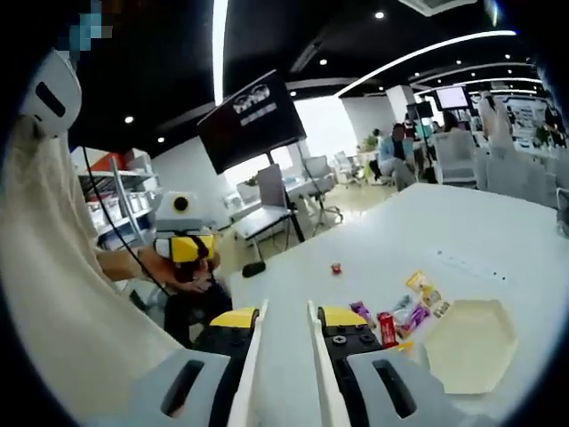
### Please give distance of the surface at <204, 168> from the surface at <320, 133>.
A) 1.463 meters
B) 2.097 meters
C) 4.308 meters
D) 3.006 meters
D

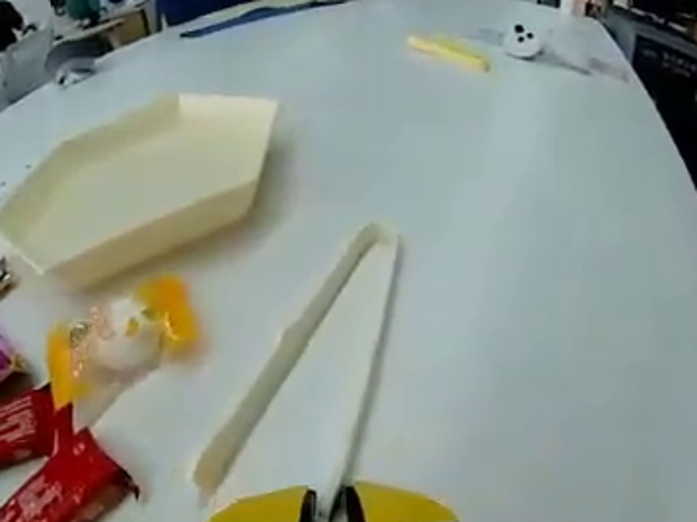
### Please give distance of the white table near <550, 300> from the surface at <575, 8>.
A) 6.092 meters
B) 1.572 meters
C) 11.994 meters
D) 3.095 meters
B

